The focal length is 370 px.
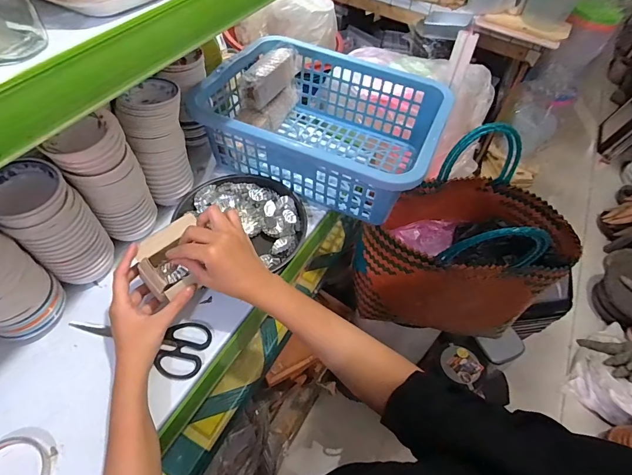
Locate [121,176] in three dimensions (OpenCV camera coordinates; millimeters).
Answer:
(-266, -84, 507)

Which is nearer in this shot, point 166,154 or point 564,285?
point 166,154

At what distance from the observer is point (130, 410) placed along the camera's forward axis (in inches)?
16.05

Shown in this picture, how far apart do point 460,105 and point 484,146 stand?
1.300 meters

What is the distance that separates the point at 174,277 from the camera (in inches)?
19.25

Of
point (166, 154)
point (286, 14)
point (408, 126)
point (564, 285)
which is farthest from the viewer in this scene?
point (564, 285)

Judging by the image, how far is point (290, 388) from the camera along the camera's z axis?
0.905 m

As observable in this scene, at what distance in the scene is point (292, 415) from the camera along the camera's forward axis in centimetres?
114.3

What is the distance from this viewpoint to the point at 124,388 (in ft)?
1.350

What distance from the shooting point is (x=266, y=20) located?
1.090 meters

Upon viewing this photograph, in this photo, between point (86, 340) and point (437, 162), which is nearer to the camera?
point (86, 340)

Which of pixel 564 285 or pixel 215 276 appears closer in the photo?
pixel 215 276

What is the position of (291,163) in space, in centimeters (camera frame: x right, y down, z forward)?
(-4.2, -12.6, 62.7)

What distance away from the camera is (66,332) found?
0.515 metres

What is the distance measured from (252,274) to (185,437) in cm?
30.6

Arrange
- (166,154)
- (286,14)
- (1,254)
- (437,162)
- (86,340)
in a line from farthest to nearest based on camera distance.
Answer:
(286,14)
(437,162)
(166,154)
(86,340)
(1,254)

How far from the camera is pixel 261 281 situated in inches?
17.79

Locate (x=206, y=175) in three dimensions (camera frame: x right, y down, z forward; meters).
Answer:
(-0.212, -0.120, 0.715)

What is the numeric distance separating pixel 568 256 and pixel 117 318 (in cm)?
76.5

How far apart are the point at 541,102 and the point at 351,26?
114.3 cm

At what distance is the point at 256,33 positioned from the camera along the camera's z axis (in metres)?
1.095

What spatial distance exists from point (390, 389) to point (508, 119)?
194.0cm

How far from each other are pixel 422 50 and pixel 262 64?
3.858 feet
